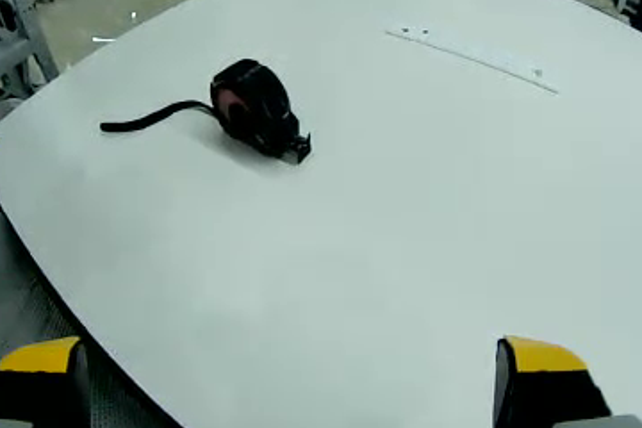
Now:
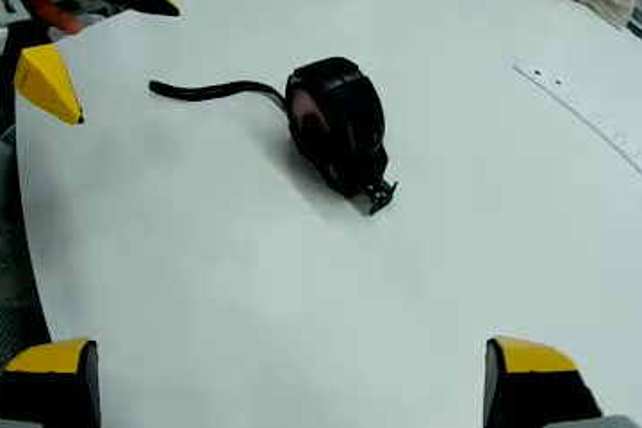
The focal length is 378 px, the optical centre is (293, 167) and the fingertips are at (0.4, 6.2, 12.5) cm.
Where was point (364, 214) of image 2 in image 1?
[294, 165]
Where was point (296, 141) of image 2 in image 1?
[228, 131]
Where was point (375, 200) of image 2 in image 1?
[299, 151]
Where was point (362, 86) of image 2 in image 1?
[264, 73]
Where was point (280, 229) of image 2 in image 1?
[232, 196]
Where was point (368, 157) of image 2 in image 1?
[283, 122]
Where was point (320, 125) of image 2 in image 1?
[242, 109]
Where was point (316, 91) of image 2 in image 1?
[233, 85]
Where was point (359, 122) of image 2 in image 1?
[269, 97]
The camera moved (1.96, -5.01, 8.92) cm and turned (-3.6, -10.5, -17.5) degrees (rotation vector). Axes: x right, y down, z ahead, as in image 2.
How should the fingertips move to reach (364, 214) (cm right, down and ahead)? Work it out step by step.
Same point in image 1: (294, 165)
Lens distortion: small
Without the rotation = (294, 165) rotated by (3.6, 10.5, 17.5) degrees = (367, 152)
Parallax in y = 152 − 214 = -62 px
Pixels from centre = 152 − 167 = -15 px
Depth = (focal length × move down − pixels from centre × move ahead) ÷ parallax = (378 × (-5.01) − (-15) × 8.92) ÷ (-62) = (-1893.78 − (-133.8)) ÷ (-62) = -1759.98 ÷ (-62) = 28.4 cm
Right of the camera = (x − centre x) × depth ÷ focal length = (364 − 293) × 28.4 ÷ 378 = 5.3 cm
Down from the camera = (y − centre y) × depth ÷ focal length = (214 − 167) × 28.4 ÷ 378 = 3.5 cm
Offset = (right, down, depth) − fingertips = (5.3, 3.5, 28.4) − (0.4, 6.2, 12.5) = (4.9, -2.7, 15.9) cm
If I closed now, would that point be between the fingertips? no
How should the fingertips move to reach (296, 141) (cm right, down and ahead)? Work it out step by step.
Same point in image 1: (228, 131)
Lens distortion: small
Without the rotation = (228, 131) rotated by (3.6, 10.5, 17.5) degrees = (314, 100)
Parallax in y = 100 − 141 = -41 px
Pixels from centre = 100 − 167 = -67 px
Depth = (focal length × move down − pixels from centre × move ahead) ÷ parallax = (378 × (-5.01) − (-67) × 8.92) ÷ (-41) = (-1893.78 − (-597.64)) ÷ (-41) = -1296.14 ÷ (-41) = 31.6 cm
Right of the camera = (x − centre x) × depth ÷ focal length = (296 − 293) × 31.6 ÷ 378 = 0.3 cm
Down from the camera = (y − centre y) × depth ÷ focal length = (141 − 167) × 31.6 ÷ 378 = -2.2 cm
Offset = (right, down, depth) − fingertips = (0.3, -2.2, 31.6) − (0.4, 6.2, 12.5) = (-0.1, -8.4, 19.1) cm
If I closed now, would that point be between the fingertips? no
